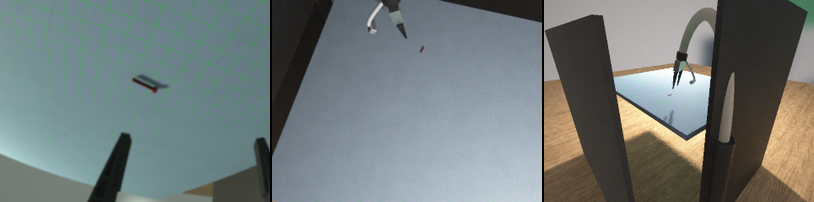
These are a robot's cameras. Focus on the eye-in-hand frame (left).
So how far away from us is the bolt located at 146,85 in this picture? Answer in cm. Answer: Roughly 21.3 cm from the viewpoint.
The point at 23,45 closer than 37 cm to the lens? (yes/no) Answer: Yes.
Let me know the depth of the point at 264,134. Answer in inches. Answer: 10.2 in.
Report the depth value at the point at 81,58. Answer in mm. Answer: That's 206 mm.
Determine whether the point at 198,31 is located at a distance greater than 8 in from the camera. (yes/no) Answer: No.
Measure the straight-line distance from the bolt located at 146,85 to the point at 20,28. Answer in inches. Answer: Approximately 5.2 in.
